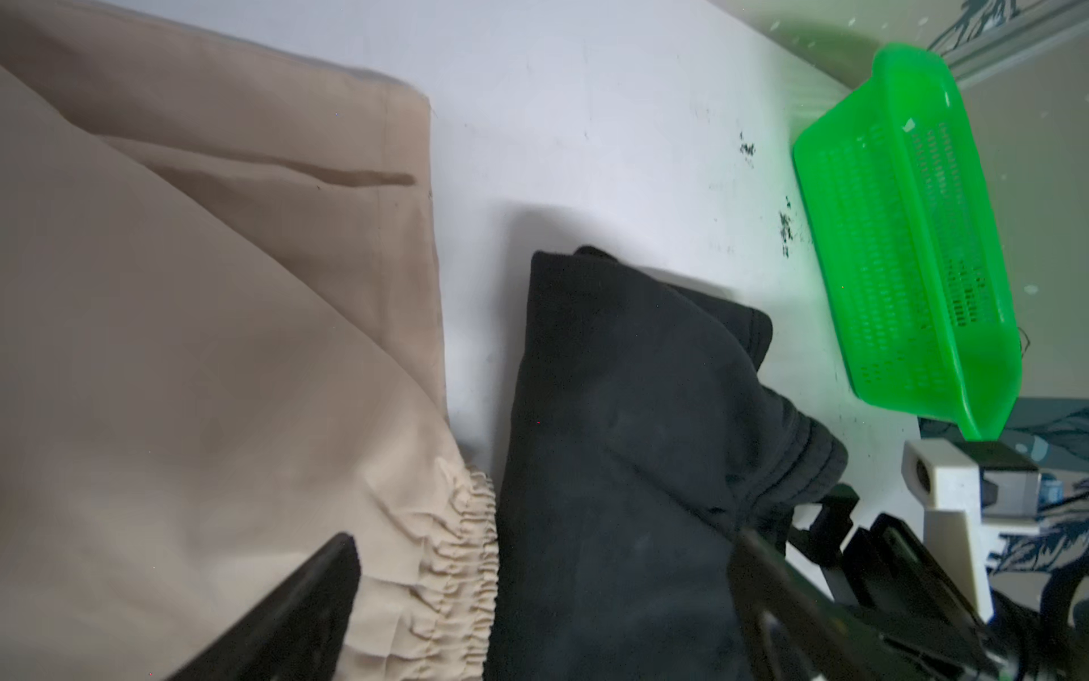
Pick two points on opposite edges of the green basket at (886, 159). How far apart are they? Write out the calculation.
Physical span ≈ 30.5 cm
Edge pixels: (867, 82), (951, 420)
Span in the image = √((951 − 867)² + (420 − 82)²) = 348 px
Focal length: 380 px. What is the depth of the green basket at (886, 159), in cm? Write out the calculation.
Distance from the camera = focal length × physical span / span in the image = 380 × 30.5 / 348 = 33.3 cm
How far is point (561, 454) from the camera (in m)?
0.180
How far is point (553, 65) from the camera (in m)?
0.267
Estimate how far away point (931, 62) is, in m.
0.426
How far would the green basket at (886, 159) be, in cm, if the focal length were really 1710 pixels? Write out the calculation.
Distance from the camera = focal length × physical span / span in the image = 1710 × 30.5 / 348 = 149.9 cm
